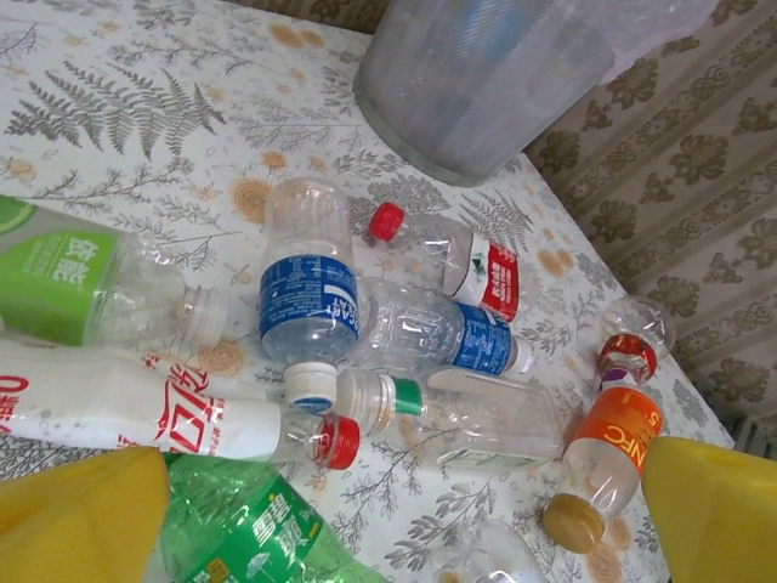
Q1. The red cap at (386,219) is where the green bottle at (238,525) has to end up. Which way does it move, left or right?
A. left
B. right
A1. B

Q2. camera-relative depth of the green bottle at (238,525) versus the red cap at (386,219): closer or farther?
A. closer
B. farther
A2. A

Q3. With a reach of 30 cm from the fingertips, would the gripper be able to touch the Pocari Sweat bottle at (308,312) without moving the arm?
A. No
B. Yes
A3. B

